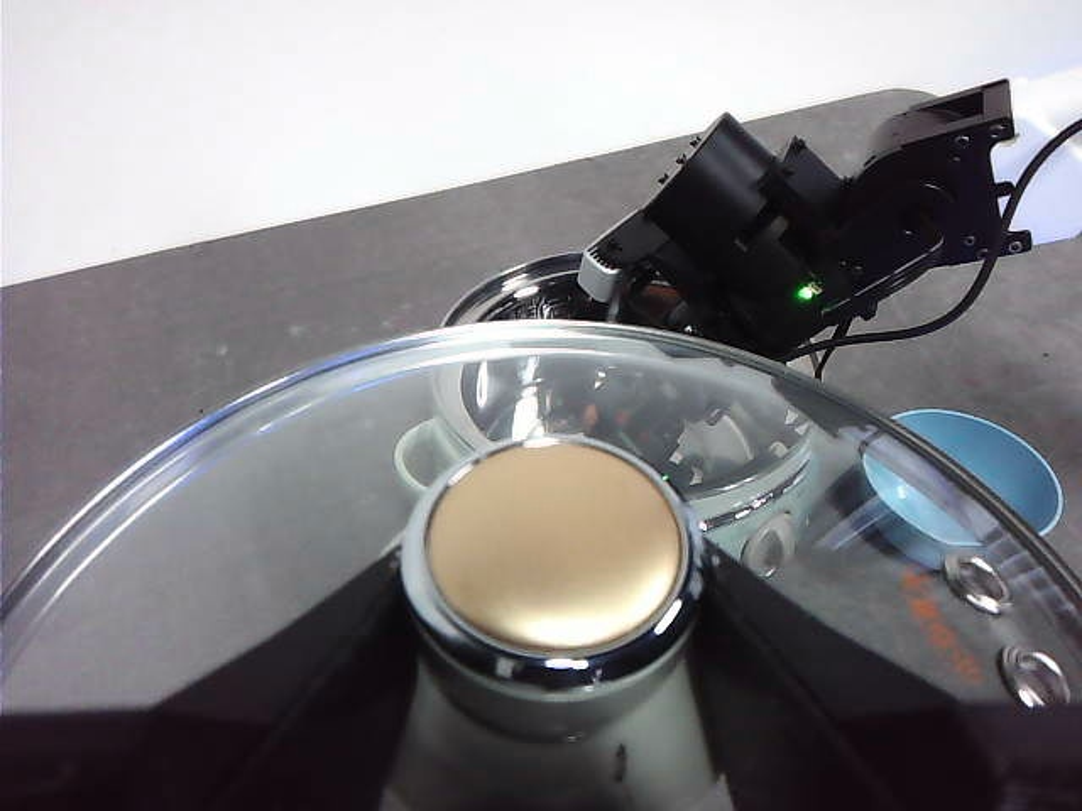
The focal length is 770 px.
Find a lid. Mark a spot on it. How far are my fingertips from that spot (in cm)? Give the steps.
Where the fingertips would meet: pixel (553, 561), depth ≈ 13.3 cm
Lid: pixel (273, 502), depth ≈ 17.2 cm
Ahead = object depth − fingertip depth = 17.2 − 13.3 = 3.9 cm
Right of the fingertips ≈ -6.3 cm
Down from the fingertips ≈ -0.5 cm
Straight-line distance = √(ahead² + right² + down²) = √(3.9² + (-6.3)² + (-0.5)²) = 7.4 cm
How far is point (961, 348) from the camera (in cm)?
68.0
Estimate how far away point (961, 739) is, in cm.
5.6
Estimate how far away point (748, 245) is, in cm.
36.3
